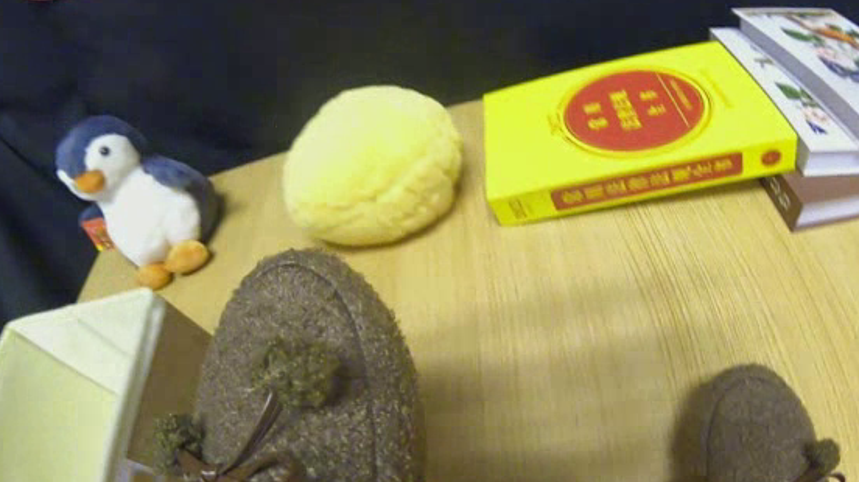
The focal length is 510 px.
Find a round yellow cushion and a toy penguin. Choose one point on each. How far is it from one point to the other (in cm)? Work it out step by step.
Round yellow cushion: at (372, 165), depth ≈ 38.8 cm
Toy penguin: at (139, 199), depth ≈ 49.6 cm
Difference in the image plane ≈ 25.6 cm
Depth difference = 49.6 - 38.8 = 10.8 cm
Straight-line distance = √(difference in the image plane² + depth difference²) = √(25.6² + 10.8²) = 27.8 cm
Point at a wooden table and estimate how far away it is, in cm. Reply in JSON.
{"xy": [595, 327], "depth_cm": 34.0}
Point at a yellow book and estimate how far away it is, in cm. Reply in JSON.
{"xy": [626, 132], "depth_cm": 36.9}
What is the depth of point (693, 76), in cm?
36.9
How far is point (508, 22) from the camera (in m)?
0.514
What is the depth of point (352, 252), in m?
0.470
